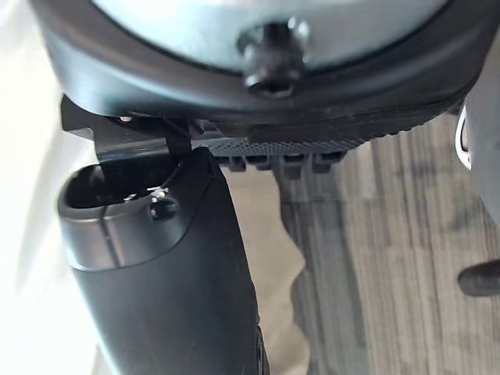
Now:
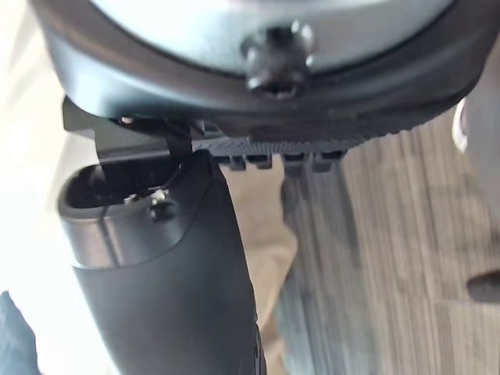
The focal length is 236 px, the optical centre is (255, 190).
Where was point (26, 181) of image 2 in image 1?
[65, 362]
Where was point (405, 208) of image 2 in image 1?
[394, 273]
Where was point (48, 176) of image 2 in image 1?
[88, 359]
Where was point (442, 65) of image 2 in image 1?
on the gripper
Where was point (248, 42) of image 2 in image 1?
moved
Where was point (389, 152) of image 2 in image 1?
[383, 224]
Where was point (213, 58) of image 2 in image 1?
moved
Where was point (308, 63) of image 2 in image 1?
moved
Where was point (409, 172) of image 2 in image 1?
[400, 244]
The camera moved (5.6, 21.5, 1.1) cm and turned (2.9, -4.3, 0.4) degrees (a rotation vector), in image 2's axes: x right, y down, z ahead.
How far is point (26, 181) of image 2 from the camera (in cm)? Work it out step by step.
In image 1: (65, 362)
Lens distortion: small
Without the rotation = (65, 362) rotated by (-2.9, 4.3, -0.4) degrees = (87, 372)
Shift in y = 372 - 181 = 191 px
Pixels from centre = 372 - 190 = 182 px
Depth = (focal length · move down - pixels from centre · move ahead) / shift = (236 · 21.5 - 182 · 1.1) / 191 = (5074 - 200.2) / 191 = 4873.8 / 191 = 25.5 cm
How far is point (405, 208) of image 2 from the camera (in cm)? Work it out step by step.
In image 1: (394, 273)
Lens distortion: small
Without the rotation = (394, 273) rotated by (-2.9, 4.3, -0.4) degrees = (423, 290)
Shift in y = 290 - 208 = 82 px
Pixels from centre = 290 - 190 = 100 px
Depth = (focal length · move down - pixels from centre · move ahead) / shift = (236 · 21.5 - 100 · 1.1) / 82 = (5074 - 110) / 82 = 4964 / 82 = 60.5 cm
